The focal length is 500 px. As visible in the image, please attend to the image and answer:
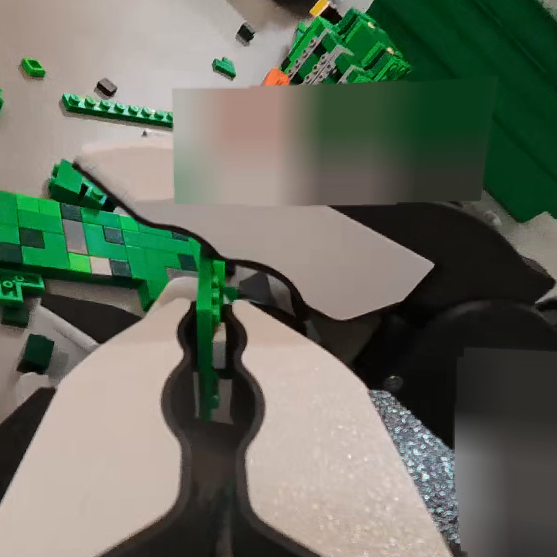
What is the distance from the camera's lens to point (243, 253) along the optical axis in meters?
0.127

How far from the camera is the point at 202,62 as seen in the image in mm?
344

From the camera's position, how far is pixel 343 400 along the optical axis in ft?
0.305

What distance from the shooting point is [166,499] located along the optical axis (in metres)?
0.068

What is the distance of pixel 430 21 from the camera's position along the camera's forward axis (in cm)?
51.6

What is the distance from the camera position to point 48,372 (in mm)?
147

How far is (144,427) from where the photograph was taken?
3.20 inches

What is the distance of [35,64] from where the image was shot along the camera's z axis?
0.755 ft

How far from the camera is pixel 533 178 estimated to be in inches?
21.77
